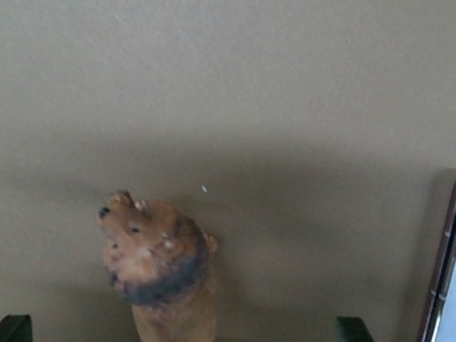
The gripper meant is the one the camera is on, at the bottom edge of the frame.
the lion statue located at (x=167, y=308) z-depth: 17 centimeters.
